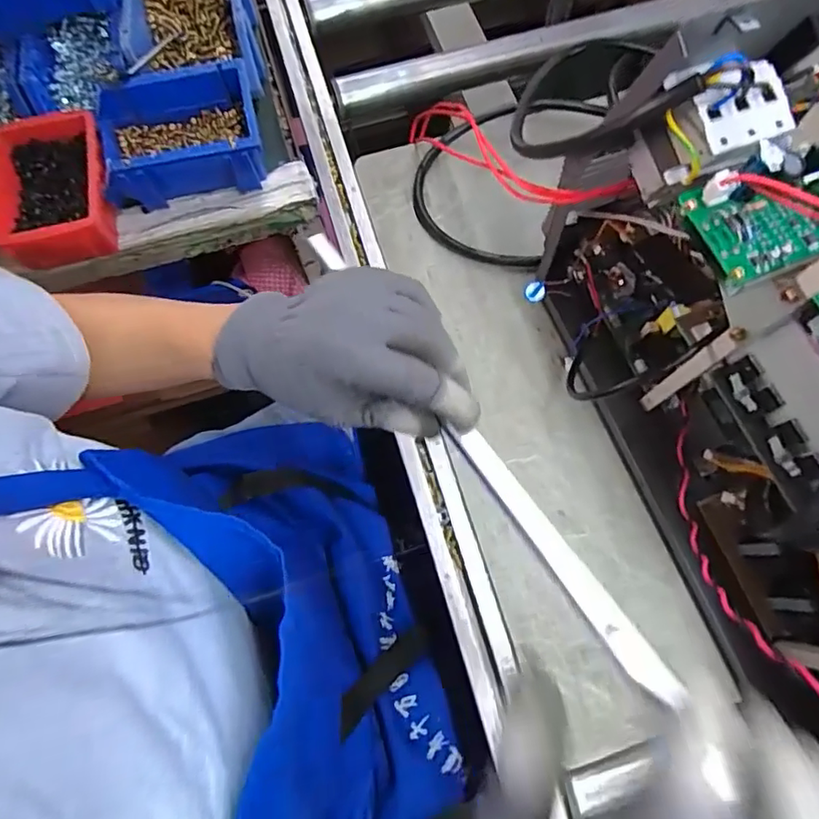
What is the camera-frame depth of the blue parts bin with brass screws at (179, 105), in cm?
54.7
